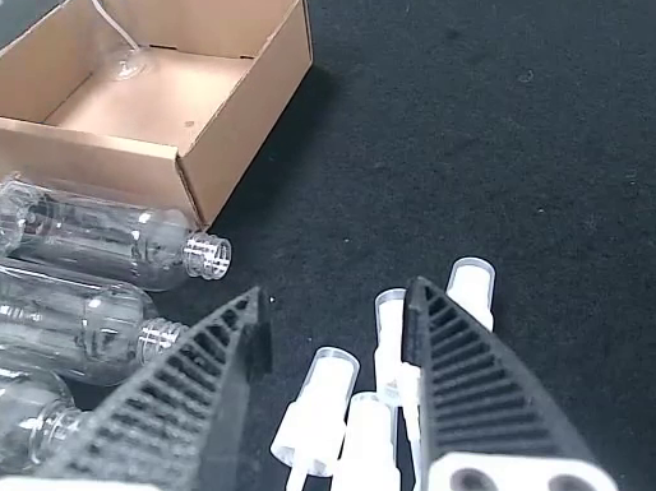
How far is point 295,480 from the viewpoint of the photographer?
19.8 centimetres

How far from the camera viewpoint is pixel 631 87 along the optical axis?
0.305 metres

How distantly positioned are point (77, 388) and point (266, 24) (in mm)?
211

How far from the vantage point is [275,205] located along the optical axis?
0.279 meters

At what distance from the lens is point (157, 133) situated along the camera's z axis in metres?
0.318

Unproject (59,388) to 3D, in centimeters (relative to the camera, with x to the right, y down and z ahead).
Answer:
(-9.4, 5.0, 20.4)

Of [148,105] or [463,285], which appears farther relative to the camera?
[148,105]

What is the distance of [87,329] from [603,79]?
283 mm

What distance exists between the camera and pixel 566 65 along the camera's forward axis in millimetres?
320

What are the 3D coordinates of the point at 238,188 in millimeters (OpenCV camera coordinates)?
(-45, -29, 287)

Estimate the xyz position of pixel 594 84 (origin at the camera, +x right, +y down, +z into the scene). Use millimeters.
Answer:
(141, -86, 308)

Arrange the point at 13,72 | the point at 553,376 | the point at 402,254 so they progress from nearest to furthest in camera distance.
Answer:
the point at 553,376 → the point at 402,254 → the point at 13,72

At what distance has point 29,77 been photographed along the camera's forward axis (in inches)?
12.06

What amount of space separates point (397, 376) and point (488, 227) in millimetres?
87

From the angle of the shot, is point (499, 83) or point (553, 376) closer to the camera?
point (553, 376)

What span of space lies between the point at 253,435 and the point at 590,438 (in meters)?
0.116

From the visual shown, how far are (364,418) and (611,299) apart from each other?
0.110m

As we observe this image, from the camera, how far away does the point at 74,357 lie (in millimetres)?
218

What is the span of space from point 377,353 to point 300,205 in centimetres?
9.0

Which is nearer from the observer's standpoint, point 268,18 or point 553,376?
point 553,376

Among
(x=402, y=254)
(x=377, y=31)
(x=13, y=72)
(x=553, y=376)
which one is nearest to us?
(x=553, y=376)

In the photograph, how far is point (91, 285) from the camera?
23.2 centimetres

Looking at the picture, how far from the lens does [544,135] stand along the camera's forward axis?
0.289 meters
